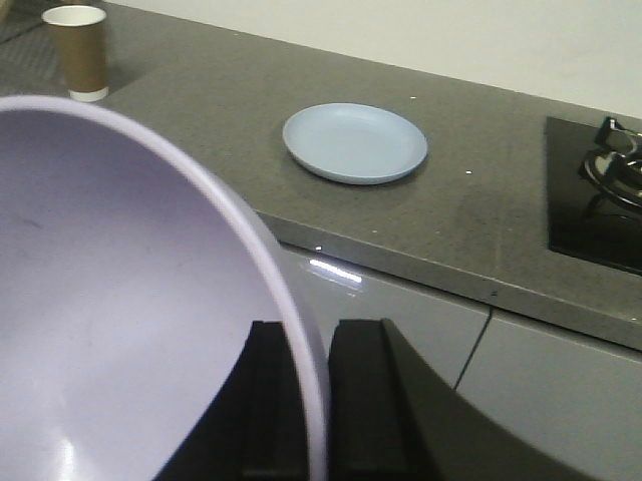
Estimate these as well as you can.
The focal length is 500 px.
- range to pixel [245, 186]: 69.5 centimetres
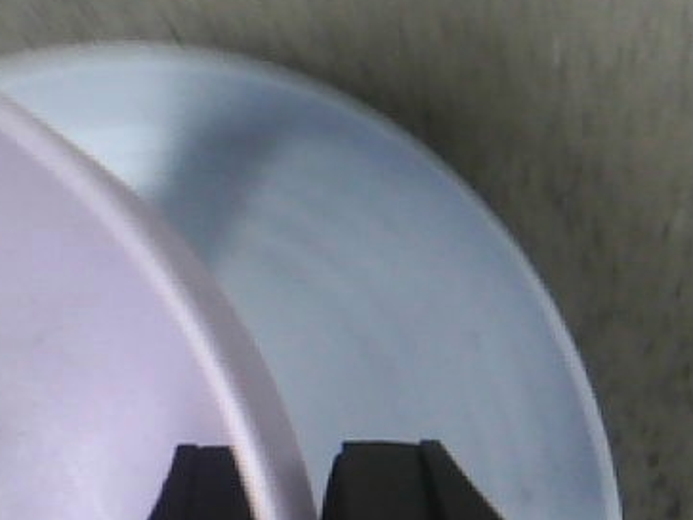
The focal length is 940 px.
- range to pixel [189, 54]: 24.7 centimetres
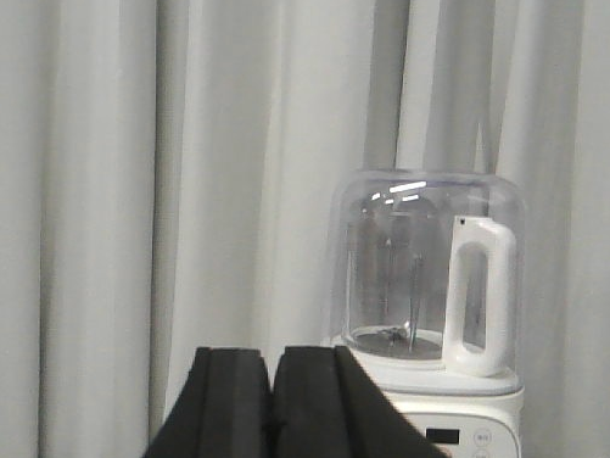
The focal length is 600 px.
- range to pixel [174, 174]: 72.9 centimetres
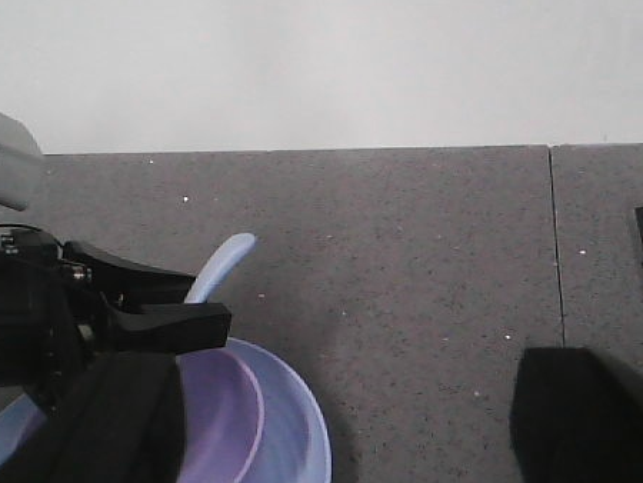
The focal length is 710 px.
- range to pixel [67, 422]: 9.0 centimetres
